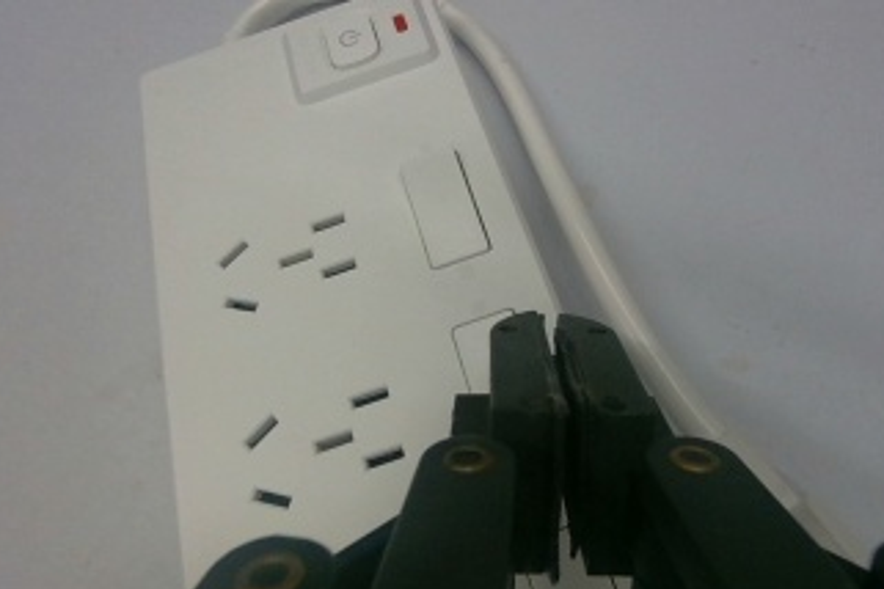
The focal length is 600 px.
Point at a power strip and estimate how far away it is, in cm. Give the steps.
Location: (348, 260)
Opposite edges: (161, 305), (542, 269)
Apparent size = sqrt((542 - 161)^2 + (305 - 269)^2) = 383 px
Real size ≈ 8.8 cm
Depth = focal length * real size / apparent size = 600 * 8.8 / 383 = 13.8 cm
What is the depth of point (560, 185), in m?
0.15
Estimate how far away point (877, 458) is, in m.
0.13
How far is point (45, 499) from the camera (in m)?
0.15
